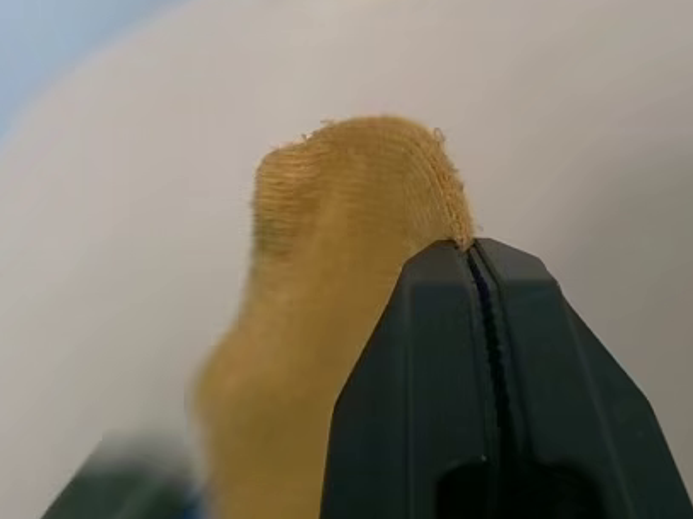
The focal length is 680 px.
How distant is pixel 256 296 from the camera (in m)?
0.16

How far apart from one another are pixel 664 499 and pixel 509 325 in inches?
0.85

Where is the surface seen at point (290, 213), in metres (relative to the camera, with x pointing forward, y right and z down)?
(0.146, -0.012, -0.010)

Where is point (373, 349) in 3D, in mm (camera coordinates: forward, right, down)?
(71, 3, 9)

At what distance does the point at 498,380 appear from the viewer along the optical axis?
0.218 feet

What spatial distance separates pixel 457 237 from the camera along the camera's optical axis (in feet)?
0.31

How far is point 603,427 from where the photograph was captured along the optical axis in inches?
2.41

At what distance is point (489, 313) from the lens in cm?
7.3

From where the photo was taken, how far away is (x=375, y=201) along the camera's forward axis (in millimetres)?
126

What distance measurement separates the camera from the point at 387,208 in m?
0.12

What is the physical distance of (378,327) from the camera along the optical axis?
0.242ft

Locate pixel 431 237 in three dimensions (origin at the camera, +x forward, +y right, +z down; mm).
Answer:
(104, 13, -3)

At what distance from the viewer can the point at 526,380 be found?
0.06 m
